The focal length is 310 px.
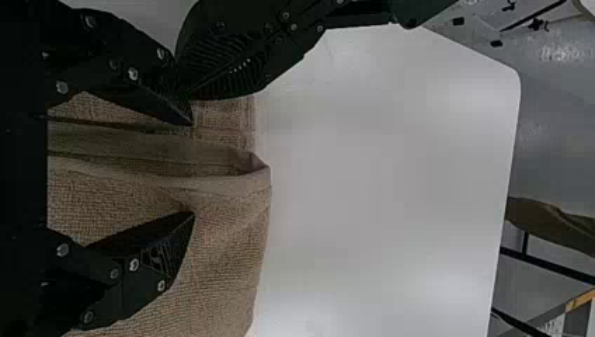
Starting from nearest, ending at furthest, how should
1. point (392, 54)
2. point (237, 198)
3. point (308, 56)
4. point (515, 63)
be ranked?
point (237, 198) → point (308, 56) → point (392, 54) → point (515, 63)

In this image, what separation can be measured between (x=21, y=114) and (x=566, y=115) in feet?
11.28

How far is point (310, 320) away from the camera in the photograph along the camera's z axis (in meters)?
0.31

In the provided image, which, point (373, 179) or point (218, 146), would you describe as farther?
point (373, 179)

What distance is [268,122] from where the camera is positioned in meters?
0.26

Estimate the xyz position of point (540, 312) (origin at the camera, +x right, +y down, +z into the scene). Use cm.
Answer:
(225.3, 137.0, 285.1)

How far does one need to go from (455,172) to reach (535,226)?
5.385 ft

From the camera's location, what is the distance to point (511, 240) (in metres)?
2.24

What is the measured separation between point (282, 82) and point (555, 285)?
389.1 centimetres

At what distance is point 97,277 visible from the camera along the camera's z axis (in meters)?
0.12

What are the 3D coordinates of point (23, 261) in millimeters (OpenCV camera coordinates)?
(-84, 29, 92)

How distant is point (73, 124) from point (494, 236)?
560mm

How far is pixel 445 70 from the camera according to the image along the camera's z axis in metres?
0.38

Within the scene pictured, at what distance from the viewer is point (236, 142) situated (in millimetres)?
234

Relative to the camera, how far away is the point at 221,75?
0.19m

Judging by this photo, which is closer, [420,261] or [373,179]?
[373,179]

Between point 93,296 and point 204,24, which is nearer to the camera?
point 93,296

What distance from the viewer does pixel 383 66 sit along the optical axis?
319 millimetres

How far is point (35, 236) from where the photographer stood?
93mm

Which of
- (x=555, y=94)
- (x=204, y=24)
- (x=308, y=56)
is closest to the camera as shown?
(x=204, y=24)

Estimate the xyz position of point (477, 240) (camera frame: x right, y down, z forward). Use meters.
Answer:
(0.268, 0.112, 0.461)

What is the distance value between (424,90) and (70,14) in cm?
33.7

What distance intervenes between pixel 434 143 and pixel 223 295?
0.977 ft
